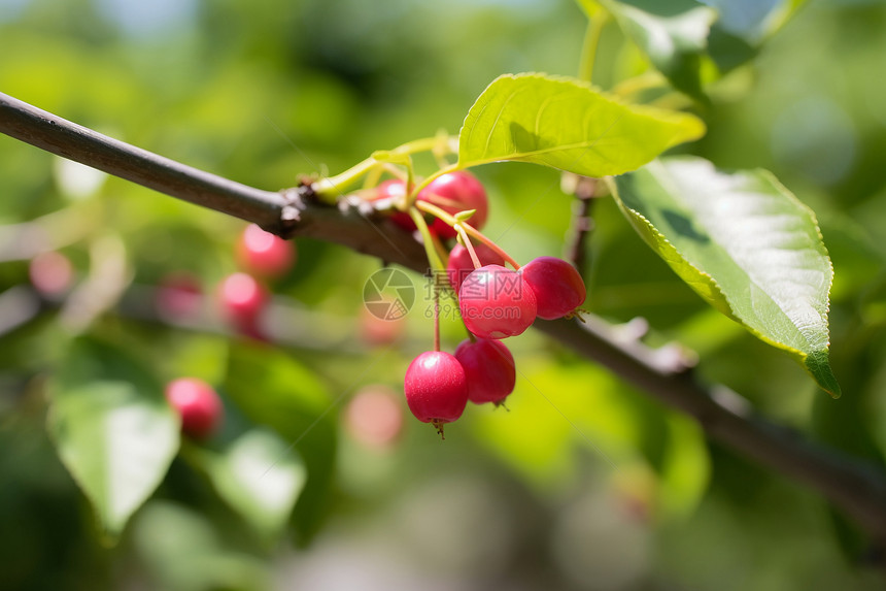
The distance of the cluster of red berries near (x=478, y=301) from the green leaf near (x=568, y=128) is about 3 centimeters.
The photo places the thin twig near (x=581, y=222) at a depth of 18 centimeters.
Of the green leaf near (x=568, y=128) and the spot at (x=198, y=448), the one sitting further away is the spot at (x=198, y=448).
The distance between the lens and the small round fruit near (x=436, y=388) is 13 centimeters.
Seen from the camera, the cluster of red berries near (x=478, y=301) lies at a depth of 13 centimeters.
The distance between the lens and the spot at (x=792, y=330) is 13 centimeters.
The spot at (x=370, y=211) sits 15 centimeters from the camera.
